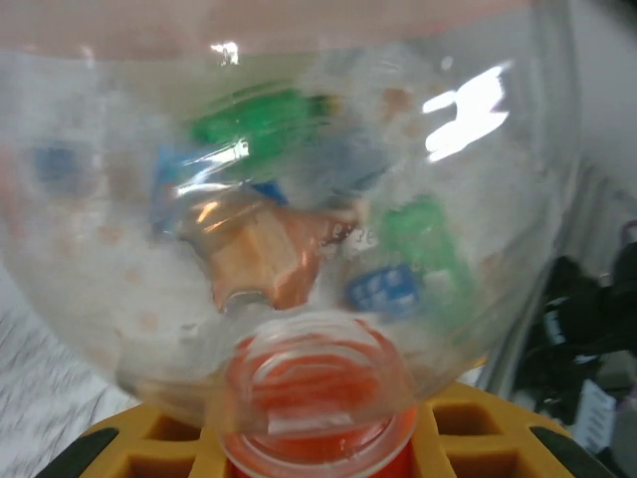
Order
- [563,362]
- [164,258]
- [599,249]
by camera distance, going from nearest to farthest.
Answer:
[164,258] → [563,362] → [599,249]

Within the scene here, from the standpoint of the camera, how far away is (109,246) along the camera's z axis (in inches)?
8.07

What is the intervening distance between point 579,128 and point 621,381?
1.379ft

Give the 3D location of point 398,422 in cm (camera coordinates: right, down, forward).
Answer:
(1.4, 3.0, 6.4)

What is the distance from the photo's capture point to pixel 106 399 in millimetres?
263

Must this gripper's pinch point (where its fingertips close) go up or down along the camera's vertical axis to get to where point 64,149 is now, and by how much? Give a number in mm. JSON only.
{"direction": "up", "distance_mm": 84}

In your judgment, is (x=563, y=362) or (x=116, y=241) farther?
(x=563, y=362)

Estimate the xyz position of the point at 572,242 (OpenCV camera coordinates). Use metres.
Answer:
(0.348, 0.004, 0.523)

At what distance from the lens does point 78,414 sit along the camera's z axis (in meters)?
0.254

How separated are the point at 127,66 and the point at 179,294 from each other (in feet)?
0.425

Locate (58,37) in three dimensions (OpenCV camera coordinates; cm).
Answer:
(-14.4, -11.3, 21.7)

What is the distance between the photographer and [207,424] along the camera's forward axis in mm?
68

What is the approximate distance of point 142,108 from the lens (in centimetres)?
21.6

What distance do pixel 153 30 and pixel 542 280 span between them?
0.472 metres

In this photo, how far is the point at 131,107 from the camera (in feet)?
0.708

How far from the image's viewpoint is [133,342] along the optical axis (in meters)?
0.198

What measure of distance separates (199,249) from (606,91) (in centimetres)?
69.0

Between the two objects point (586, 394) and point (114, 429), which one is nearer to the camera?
point (114, 429)

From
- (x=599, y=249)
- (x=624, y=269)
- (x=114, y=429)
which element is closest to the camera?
(x=114, y=429)

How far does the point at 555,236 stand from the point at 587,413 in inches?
8.59

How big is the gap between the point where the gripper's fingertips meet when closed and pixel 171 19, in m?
0.212

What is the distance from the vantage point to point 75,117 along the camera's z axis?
8.56 inches

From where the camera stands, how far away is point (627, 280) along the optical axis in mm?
342

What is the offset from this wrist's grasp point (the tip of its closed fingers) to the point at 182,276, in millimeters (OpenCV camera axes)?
(-69, -16, 106)

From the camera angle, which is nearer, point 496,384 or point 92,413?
point 92,413

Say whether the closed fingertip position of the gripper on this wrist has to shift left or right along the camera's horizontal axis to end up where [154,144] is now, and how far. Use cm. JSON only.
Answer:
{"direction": "left", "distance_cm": 9.0}

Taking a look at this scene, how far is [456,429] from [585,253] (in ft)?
1.849
